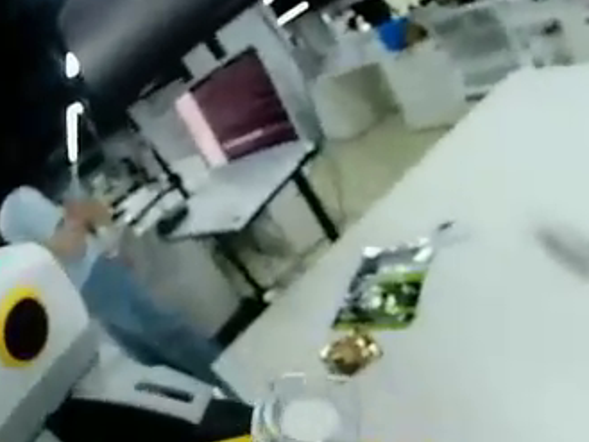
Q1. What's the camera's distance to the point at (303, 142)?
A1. 735 mm

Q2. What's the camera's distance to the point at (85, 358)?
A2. 132 mm

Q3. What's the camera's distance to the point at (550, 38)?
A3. 1779 mm

